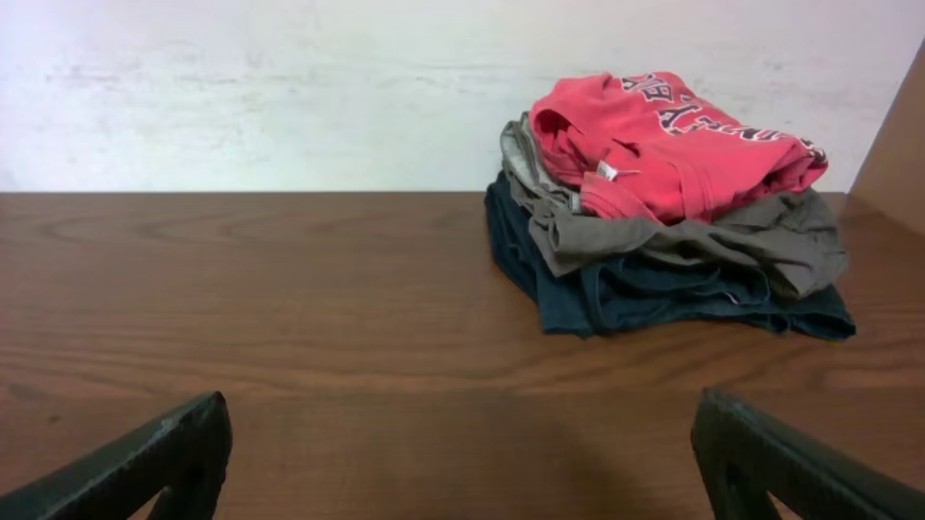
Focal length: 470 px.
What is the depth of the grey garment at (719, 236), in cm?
37.7
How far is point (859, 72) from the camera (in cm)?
55.5
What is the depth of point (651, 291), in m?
0.350
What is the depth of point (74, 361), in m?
0.343
